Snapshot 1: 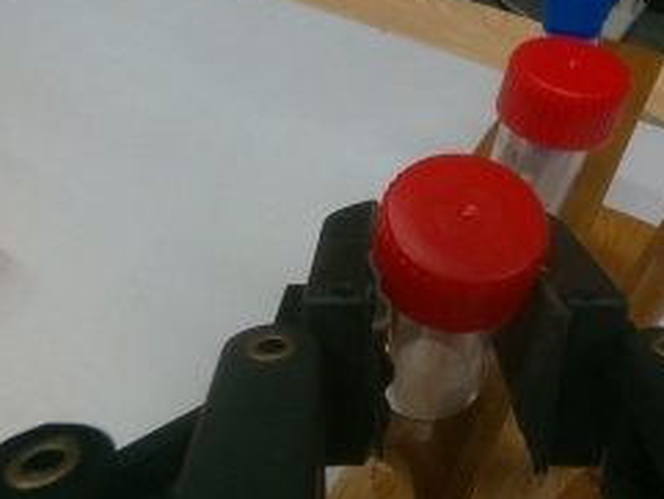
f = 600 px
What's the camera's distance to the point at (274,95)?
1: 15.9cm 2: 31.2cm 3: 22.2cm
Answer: 2
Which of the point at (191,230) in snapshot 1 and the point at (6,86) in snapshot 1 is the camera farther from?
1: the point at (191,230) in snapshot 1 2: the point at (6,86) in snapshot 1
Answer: 2
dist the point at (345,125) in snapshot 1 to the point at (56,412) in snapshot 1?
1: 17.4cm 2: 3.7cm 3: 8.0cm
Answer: 1
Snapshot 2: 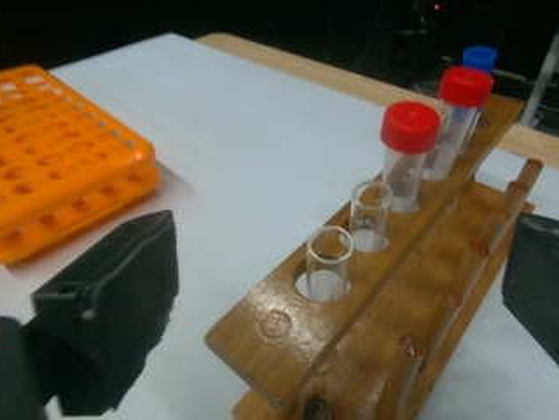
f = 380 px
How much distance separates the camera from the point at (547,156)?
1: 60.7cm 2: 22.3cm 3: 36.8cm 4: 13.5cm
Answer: 3
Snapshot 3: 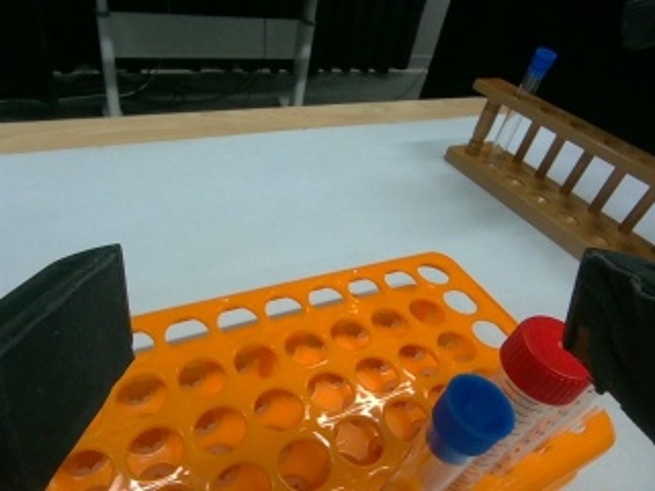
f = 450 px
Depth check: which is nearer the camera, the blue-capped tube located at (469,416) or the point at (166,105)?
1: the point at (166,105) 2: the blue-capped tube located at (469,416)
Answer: 2
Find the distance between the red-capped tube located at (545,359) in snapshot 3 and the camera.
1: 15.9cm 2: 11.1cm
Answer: 2
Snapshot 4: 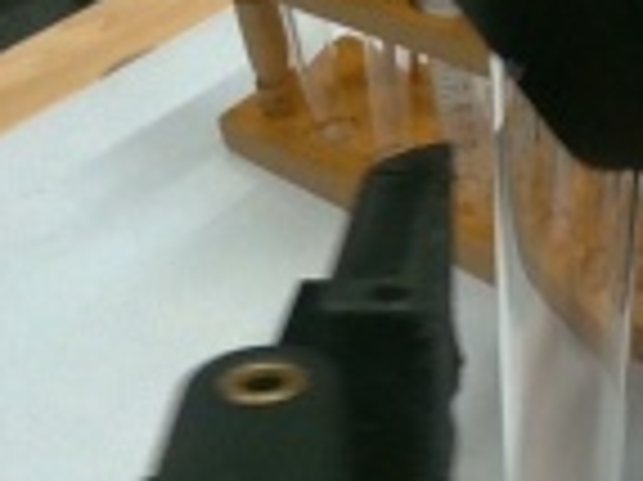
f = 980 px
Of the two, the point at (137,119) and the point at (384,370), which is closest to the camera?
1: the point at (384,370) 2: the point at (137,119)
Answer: 1
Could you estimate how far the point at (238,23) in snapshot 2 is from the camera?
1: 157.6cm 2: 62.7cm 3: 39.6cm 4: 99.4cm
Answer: 1
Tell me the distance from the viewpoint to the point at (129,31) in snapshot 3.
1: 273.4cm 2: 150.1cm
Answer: 2
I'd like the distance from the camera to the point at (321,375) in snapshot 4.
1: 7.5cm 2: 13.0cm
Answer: 1
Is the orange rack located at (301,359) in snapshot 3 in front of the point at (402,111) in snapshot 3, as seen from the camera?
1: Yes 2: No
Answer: 1
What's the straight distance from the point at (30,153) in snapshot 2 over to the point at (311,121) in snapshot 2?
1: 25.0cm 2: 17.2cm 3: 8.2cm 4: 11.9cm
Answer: 1
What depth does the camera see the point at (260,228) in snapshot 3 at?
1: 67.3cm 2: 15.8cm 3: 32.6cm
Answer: 3
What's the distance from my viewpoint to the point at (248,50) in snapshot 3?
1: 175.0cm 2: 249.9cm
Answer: 1
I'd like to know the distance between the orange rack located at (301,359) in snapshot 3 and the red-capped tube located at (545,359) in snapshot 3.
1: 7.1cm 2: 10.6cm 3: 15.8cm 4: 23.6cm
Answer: 2
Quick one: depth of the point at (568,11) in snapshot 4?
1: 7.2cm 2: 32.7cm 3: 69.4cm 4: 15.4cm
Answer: 1
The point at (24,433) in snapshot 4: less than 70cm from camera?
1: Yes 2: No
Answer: 1
